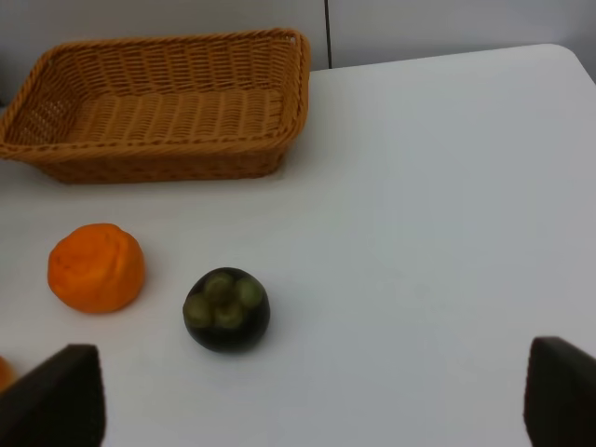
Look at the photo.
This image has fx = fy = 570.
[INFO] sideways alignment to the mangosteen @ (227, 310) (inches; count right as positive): -1.8
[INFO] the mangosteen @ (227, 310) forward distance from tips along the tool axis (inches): 9.3
